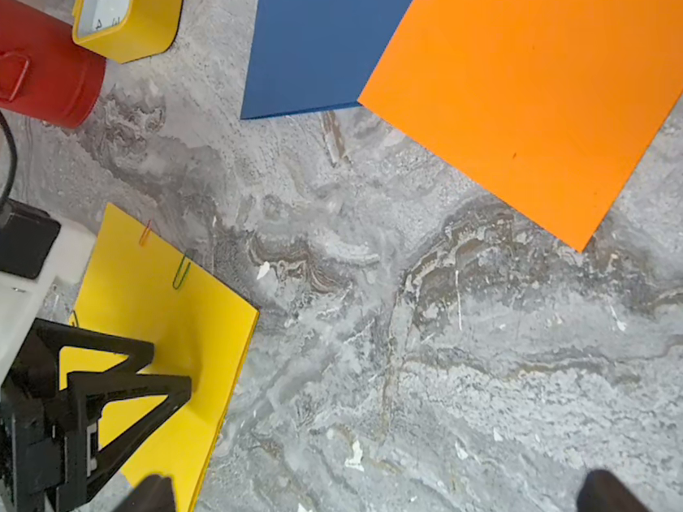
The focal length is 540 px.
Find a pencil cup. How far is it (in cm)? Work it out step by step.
Location: (19, 58)
Edge pixels: (2, 106), (44, 13)
Size in pixels = √((44 - 2)² + (106 - 13)²) = 102 px
Real size ≈ 8.5 cm
Depth = focal length · real size / size in pixels = 540 · 8.5 / 102 = 45.0 cm
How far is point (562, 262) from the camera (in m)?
0.239
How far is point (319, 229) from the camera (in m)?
0.326
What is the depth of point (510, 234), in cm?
25.6
